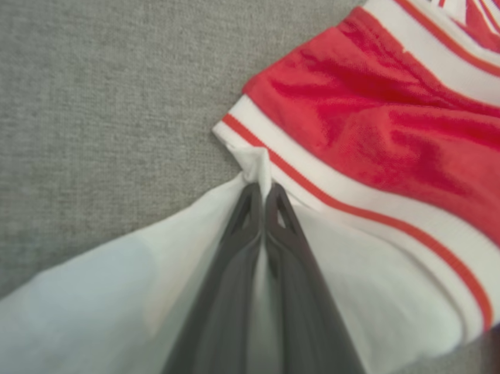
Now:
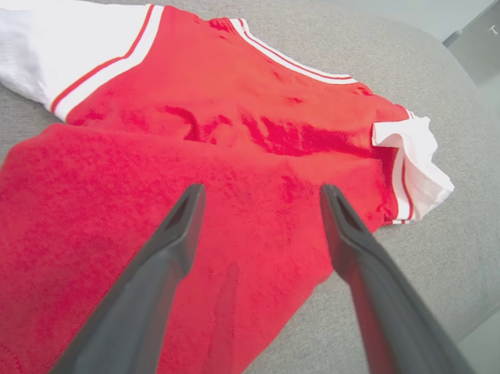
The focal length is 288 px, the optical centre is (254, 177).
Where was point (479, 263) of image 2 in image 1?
out of view
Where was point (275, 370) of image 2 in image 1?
out of view
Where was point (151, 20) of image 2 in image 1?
out of view
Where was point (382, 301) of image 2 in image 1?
on the gripper
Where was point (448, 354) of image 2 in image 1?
on the gripper
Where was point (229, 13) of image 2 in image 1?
out of view
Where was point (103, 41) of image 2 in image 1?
out of view
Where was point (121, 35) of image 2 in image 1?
out of view
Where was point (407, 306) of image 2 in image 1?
on the gripper
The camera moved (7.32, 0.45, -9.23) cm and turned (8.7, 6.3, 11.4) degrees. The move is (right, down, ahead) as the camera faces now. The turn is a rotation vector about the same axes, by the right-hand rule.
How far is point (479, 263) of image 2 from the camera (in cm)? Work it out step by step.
Same point in image 1: out of view, so can't triangulate
Depth by eye ~ 32.2 cm
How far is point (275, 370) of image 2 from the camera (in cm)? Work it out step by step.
Same point in image 1: out of view, so can't triangulate
Depth by eye ~ 18.9 cm
